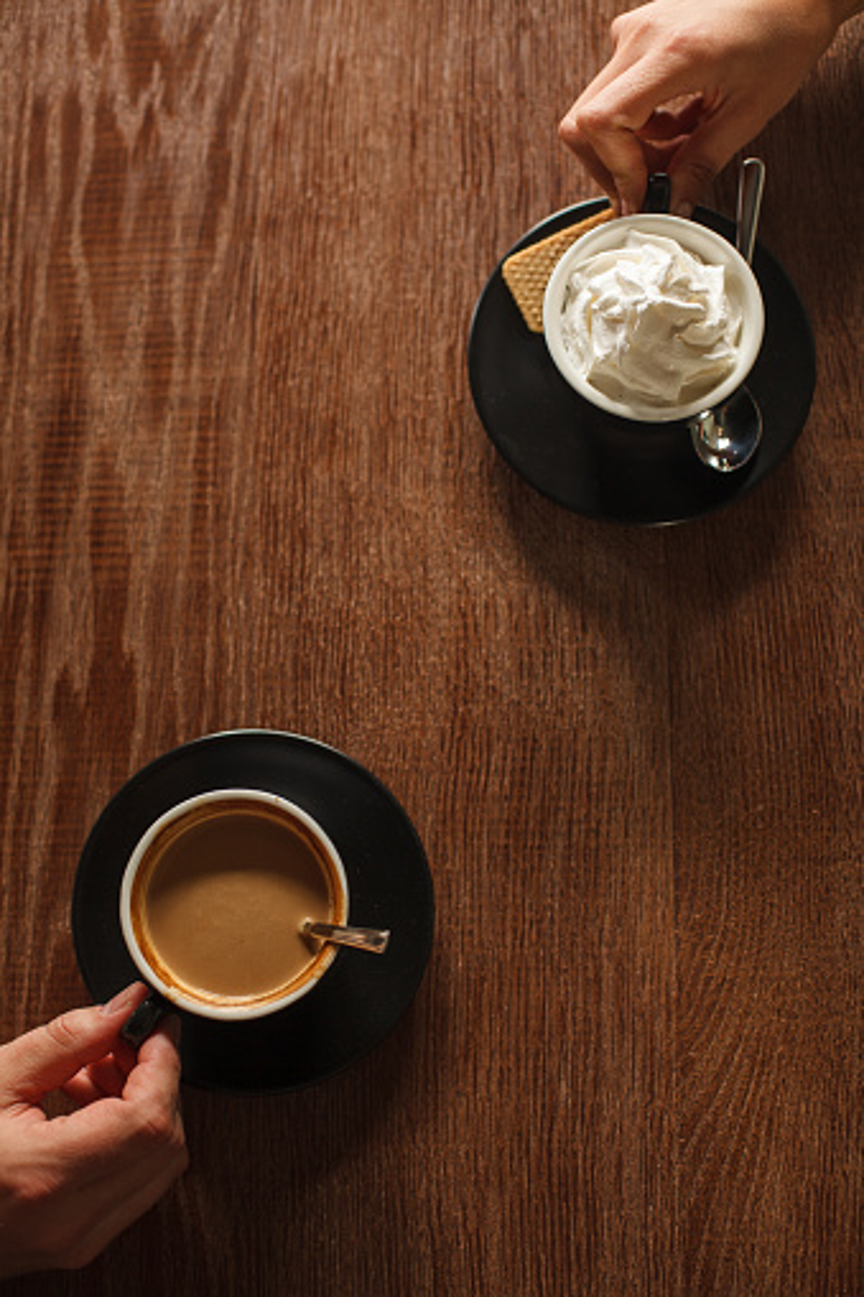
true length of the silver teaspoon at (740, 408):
133 millimetres
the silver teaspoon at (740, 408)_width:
25 millimetres
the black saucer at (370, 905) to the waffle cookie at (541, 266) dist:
281 millimetres
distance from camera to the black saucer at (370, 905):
736 millimetres
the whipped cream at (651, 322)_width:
73 millimetres
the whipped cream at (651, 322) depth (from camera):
701 millimetres
